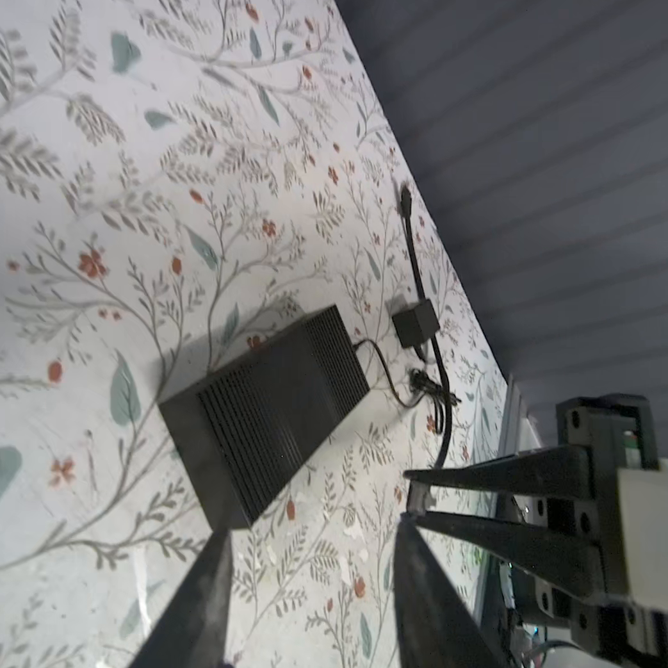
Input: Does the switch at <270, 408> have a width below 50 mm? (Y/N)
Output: N
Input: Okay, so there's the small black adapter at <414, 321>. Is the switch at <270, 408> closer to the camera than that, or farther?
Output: closer
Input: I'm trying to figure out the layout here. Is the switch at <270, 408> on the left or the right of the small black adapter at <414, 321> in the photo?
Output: left
